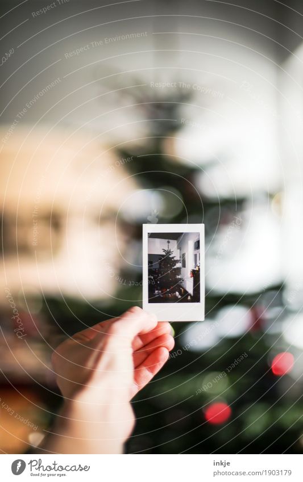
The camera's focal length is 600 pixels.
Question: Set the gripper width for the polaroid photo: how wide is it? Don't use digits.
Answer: Two inches

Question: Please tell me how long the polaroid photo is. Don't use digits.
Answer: Three inches

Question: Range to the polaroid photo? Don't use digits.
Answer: Twenty-one inches

